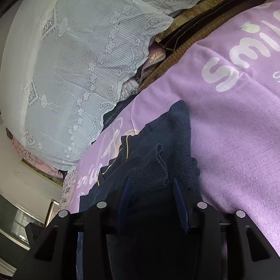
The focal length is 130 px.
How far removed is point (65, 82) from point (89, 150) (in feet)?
1.263

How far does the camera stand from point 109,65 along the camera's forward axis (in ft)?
1.506

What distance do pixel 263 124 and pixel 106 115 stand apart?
2.209 feet

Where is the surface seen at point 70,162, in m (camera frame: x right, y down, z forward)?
(-0.597, 0.185, 1.013)

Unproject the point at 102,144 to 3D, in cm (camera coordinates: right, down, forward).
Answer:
(-14.5, 1.7, 50.4)

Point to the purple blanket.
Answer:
[259,151]

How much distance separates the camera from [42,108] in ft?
2.177

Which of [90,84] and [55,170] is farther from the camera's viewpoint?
[55,170]

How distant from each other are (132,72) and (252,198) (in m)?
0.511

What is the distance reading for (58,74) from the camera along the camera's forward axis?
521 millimetres

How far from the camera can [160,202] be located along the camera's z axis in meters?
0.129

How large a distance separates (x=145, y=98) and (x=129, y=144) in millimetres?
116

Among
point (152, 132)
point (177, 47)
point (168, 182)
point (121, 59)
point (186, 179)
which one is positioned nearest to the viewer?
point (186, 179)

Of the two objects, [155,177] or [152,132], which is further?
[152,132]

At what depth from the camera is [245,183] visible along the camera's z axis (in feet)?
0.221

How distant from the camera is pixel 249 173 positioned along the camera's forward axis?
2.67 inches

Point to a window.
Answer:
(7, 219)

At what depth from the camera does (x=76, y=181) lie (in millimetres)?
658

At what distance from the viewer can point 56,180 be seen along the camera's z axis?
158.9 centimetres
